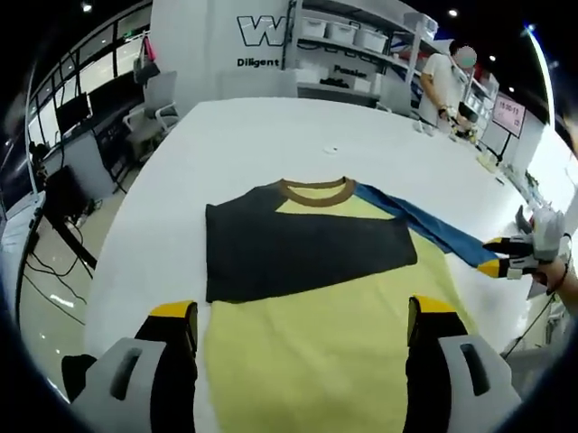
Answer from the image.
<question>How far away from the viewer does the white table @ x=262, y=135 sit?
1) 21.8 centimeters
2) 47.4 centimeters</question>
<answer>2</answer>
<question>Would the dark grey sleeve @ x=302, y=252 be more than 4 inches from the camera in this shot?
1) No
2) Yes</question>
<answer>2</answer>
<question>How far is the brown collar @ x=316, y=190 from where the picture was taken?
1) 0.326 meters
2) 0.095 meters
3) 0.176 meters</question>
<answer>1</answer>
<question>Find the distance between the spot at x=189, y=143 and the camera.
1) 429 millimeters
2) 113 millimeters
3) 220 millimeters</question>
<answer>1</answer>
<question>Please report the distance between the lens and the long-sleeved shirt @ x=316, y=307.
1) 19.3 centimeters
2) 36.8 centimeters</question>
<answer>1</answer>
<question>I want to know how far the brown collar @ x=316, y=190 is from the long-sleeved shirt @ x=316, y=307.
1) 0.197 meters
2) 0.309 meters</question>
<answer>1</answer>
